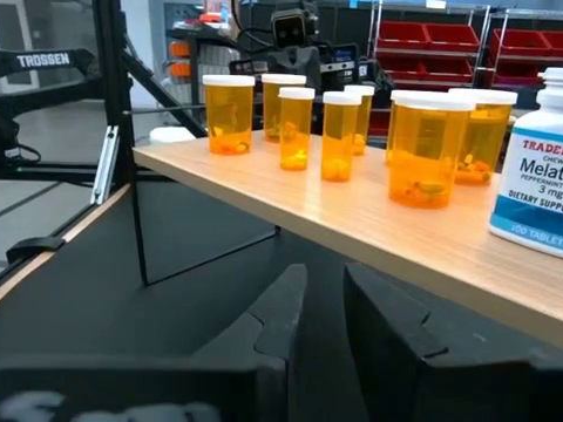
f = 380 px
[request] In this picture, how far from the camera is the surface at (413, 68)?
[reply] 3.68 m
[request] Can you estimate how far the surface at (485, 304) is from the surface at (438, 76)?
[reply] 4.04 m
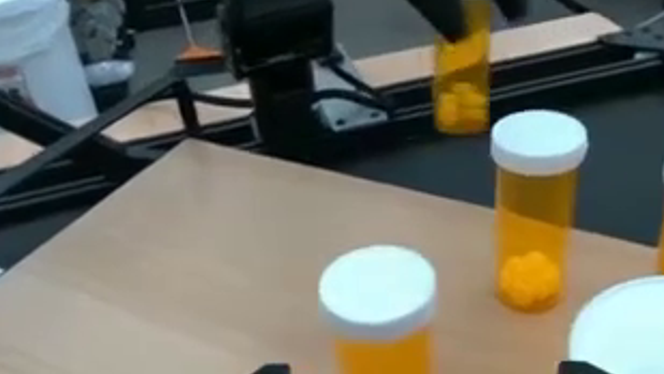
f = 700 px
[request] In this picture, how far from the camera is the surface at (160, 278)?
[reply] 0.26 m
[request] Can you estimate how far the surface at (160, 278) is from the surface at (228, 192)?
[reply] 0.06 m
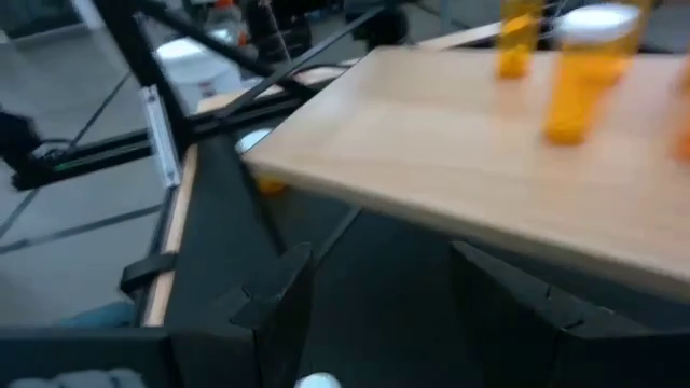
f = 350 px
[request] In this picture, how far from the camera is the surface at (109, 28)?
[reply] 0.45 m
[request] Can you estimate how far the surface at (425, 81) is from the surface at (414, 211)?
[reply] 0.14 m
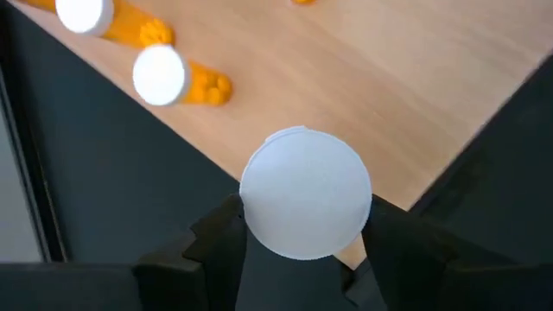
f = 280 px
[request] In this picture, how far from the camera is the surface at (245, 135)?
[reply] 0.19 m
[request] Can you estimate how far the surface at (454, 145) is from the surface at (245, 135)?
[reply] 0.13 m
